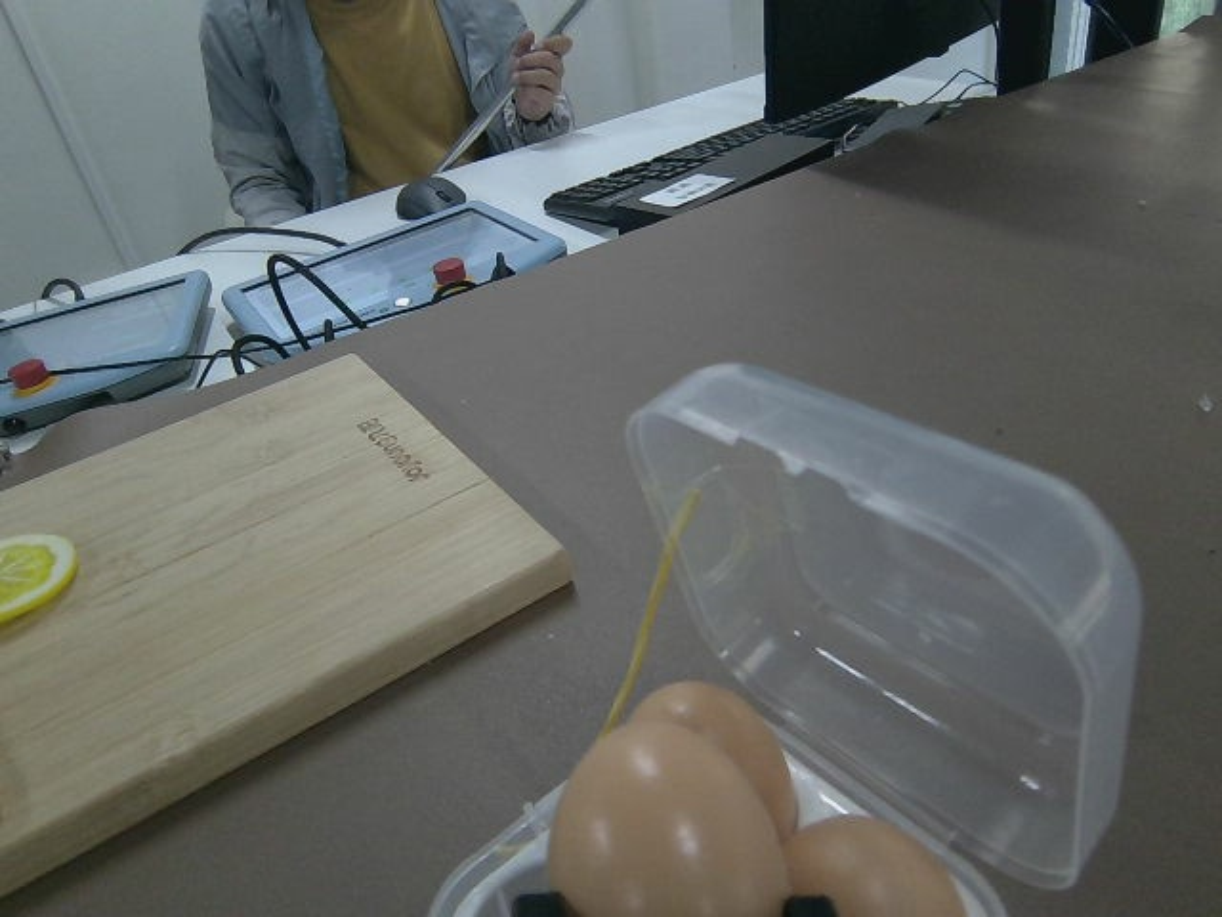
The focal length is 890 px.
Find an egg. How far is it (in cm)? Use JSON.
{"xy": [663, 831], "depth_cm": 14.2}
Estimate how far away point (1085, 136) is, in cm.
67.5
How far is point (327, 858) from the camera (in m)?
0.26
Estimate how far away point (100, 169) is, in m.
2.10
